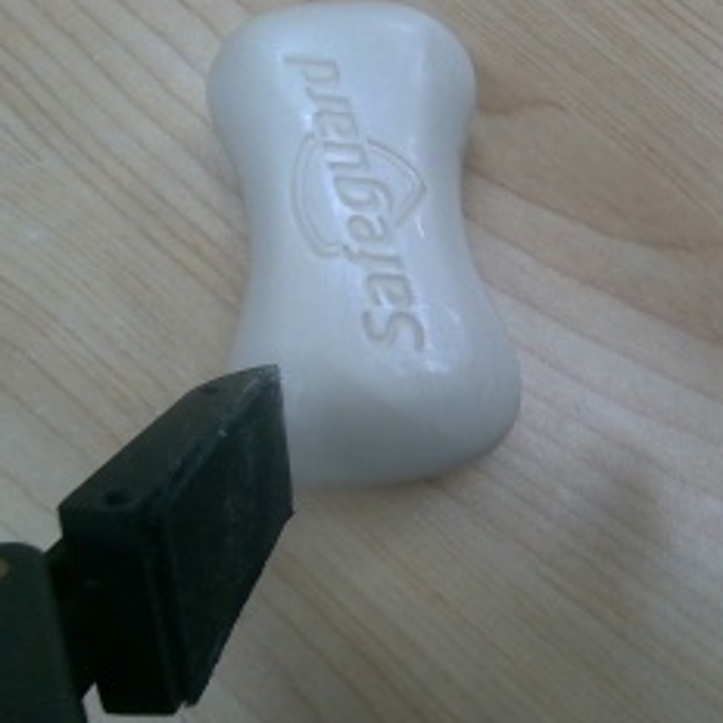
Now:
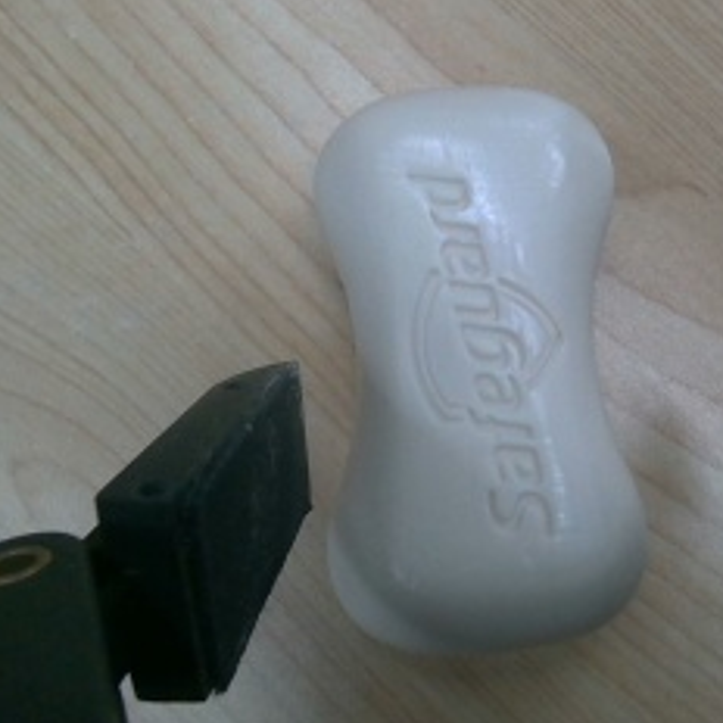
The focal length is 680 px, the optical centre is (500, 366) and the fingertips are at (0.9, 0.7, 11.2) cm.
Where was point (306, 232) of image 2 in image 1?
[207, 150]
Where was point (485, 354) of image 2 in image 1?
[357, 201]
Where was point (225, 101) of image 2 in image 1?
[129, 41]
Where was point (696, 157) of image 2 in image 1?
[556, 80]
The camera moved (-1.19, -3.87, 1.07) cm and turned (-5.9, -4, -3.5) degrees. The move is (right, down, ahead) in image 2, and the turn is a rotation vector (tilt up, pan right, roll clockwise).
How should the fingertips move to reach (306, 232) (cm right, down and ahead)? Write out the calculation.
Match in image 1: (207, 150)
Lens distortion: small
Corrected for the turn = (207, 150) rotated by (5.9, 4, 3.5) degrees = (267, 61)
Shift in y = 61 − 232 = -171 px
Pixels from centre = 61 − 366 = -305 px
Depth = (focal length × move down − pixels from centre × move ahead) ÷ shift = (680 × (-3.87) − (-305) × 1.07) ÷ (-171) = (-2631.6 − (-326.35)) ÷ (-171) = -2305.25 ÷ (-171) = 13.5 cm
Right of the camera = (x − centre x) × depth ÷ focal length = (306 − 500) × 13.5 ÷ 680 = -3.9 cm
Down from the camera = (y − centre y) × depth ÷ focal length = (232 − 366) × 13.5 ÷ 680 = -2.7 cm
Offset = (right, down, depth) − fingertips = (-3.9, -2.7, 13.5) − (0.9, 0.7, 11.2) = (-4.8, -3.4, 2.3) cm
Would the fingertips close on that exact spot? no
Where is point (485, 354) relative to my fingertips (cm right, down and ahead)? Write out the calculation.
Match in image 1: (357, 201)
Lens distortion: small
Corrected for the turn = (357, 201) rotated by (5.9, 4, 3.5) degrees = (415, 120)
Shift in y = 120 − 354 = -234 px
Pixels from centre = 120 − 366 = -246 px
Depth = (focal length × move down − pixels from centre × move ahead) ÷ shift = (680 × (-3.87) − (-246) × 1.07) ÷ (-234) = (-2631.6 − (-263.22)) ÷ (-234) = -2368.38 ÷ (-234) = 10.1 cm
Right of the camera = (x − centre x) × depth ÷ focal length = (485 − 500) × 10.1 ÷ 680 = -0.2 cm
Down from the camera = (y − centre y) × depth ÷ focal length = (354 − 366) × 10.1 ÷ 680 = -0.2 cm
Offset = (right, down, depth) − fingertips = (-0.2, -0.2, 10.1) − (0.9, 0.7, 11.2) = (-1.1, -0.9, -1.1) cm
Would the fingertips close on that exact spot? maybe
